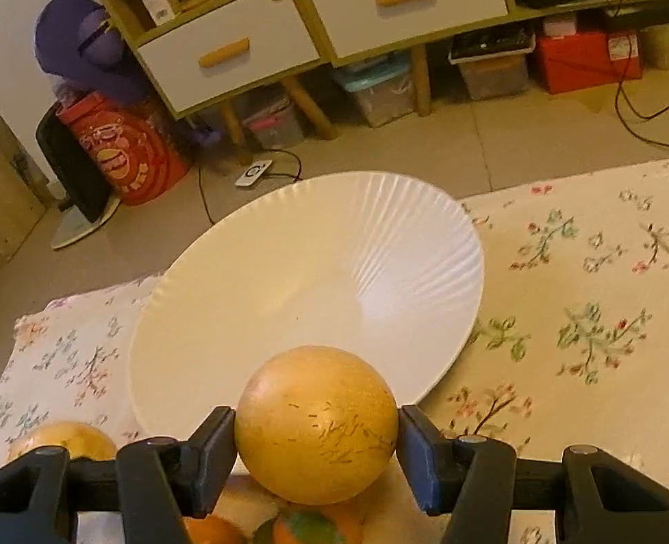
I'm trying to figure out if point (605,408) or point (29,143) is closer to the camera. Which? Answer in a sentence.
Of point (605,408) and point (29,143), the shallower in depth is point (605,408).
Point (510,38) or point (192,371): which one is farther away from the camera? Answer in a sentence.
Ranking point (510,38) and point (192,371) by depth, the farther comes out as point (510,38).
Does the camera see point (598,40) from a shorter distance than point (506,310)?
No.
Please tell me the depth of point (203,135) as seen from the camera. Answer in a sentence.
The z-distance from the camera to point (203,135) is 46.5 inches.
